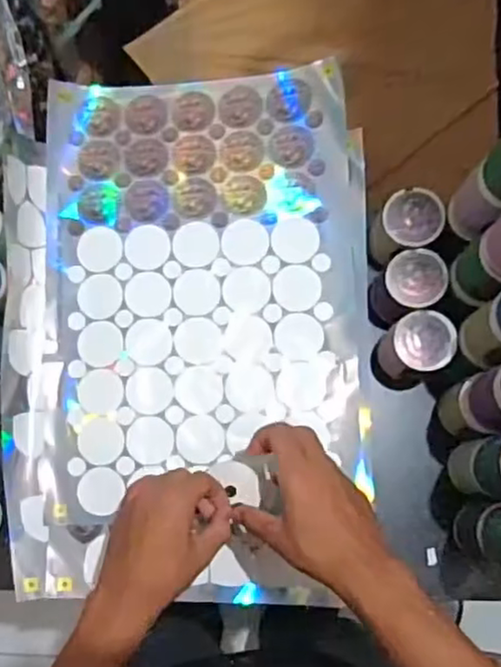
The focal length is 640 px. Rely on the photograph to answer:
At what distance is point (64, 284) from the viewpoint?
2.243 feet

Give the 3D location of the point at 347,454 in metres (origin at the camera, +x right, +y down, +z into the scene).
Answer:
(0.093, 0.126, 0.660)

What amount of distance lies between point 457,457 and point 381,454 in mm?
68

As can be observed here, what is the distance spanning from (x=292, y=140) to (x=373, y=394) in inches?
11.28

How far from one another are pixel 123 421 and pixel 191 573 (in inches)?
8.04

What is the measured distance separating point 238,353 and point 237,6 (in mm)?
482

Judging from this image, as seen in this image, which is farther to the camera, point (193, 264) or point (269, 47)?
point (269, 47)

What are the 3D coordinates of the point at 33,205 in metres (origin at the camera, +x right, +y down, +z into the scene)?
(-0.239, -0.136, 0.694)

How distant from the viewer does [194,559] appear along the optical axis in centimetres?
50.1

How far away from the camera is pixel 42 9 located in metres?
0.96

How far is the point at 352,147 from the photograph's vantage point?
0.72m

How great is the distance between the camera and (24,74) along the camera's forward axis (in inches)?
25.83

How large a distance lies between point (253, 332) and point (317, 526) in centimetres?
24.7

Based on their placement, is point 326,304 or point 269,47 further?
point 269,47

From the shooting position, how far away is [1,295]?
24.49 inches

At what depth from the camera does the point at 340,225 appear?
71.4 centimetres

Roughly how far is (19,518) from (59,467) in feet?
0.22

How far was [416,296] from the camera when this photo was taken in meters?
0.65

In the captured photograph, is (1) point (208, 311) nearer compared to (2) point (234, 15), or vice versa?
(1) point (208, 311)

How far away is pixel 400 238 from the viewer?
0.66 meters

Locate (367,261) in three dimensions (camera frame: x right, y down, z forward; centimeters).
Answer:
(11.4, -6.8, 71.0)
